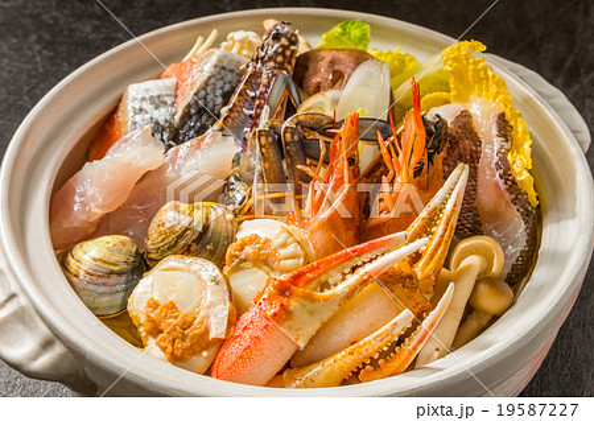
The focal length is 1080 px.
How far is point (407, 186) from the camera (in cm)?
54.3
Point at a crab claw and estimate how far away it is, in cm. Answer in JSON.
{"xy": [301, 309], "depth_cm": 49.3}
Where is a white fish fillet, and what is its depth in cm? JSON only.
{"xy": [173, 185], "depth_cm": 57.6}
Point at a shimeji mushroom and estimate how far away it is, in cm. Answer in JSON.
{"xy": [463, 281], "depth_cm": 51.8}
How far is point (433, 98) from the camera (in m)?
0.610
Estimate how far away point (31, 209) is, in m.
0.552
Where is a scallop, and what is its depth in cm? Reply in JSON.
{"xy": [182, 312], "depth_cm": 51.1}
